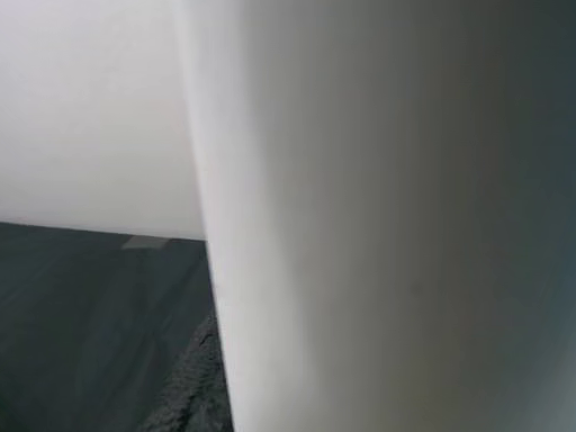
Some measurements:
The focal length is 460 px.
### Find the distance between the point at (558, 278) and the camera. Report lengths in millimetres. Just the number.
59

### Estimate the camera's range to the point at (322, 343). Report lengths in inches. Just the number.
2.5

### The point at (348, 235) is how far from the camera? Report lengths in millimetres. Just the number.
62

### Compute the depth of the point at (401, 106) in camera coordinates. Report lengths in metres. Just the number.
0.060

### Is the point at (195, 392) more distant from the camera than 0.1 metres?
No

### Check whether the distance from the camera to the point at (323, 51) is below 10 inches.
Yes

